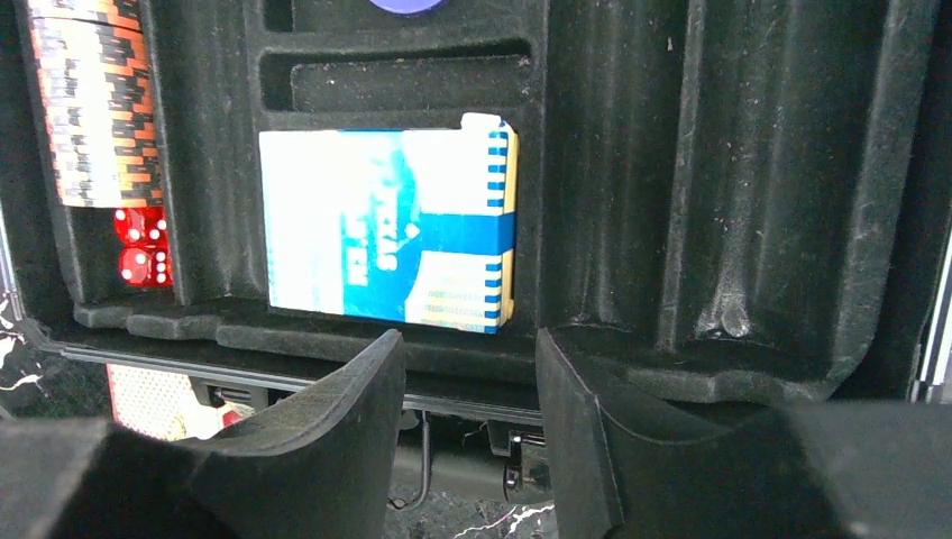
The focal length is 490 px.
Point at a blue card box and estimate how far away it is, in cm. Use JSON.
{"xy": [386, 230], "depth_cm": 16.8}
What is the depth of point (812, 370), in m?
0.14
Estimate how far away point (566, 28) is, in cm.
15.5
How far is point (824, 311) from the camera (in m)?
0.14
